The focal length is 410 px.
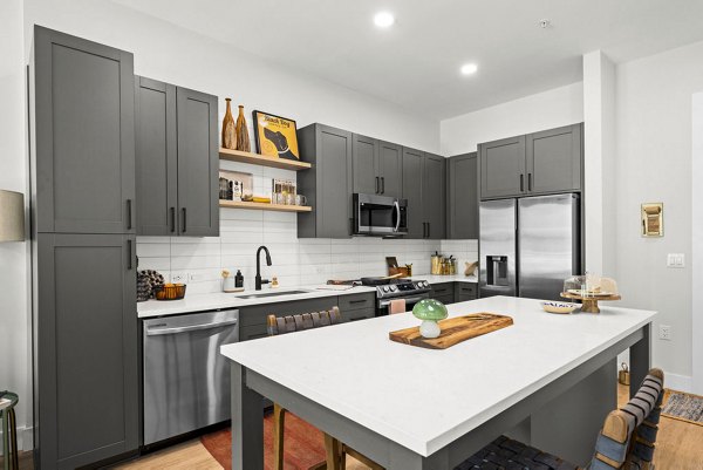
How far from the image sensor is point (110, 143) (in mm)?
2400

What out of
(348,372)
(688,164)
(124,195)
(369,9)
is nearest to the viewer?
(348,372)

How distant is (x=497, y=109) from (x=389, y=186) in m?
1.84

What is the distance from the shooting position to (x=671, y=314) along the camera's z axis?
3.73 m

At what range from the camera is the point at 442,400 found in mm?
1047

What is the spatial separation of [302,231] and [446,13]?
221cm

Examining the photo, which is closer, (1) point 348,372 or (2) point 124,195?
(1) point 348,372

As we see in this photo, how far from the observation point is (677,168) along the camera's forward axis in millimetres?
3678

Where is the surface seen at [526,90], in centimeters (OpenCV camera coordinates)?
(198, -163, 466)

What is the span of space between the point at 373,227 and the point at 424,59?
168 centimetres

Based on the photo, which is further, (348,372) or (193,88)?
(193,88)

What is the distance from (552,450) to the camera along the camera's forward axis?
2133mm

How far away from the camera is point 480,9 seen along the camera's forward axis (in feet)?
9.96

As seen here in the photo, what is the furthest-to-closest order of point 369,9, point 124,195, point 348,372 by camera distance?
point 369,9
point 124,195
point 348,372

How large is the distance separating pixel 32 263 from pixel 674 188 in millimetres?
4950

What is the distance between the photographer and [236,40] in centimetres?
351

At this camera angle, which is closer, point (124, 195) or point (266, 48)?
point (124, 195)

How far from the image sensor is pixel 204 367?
8.95 ft

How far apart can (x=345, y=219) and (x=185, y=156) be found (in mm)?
1648

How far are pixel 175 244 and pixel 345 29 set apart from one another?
2173mm

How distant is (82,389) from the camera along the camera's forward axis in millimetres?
2270

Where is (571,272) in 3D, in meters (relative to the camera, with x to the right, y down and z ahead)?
(2.04, 0.35, 3.83)

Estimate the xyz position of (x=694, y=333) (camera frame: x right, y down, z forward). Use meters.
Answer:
(2.92, 0.84, 3.52)
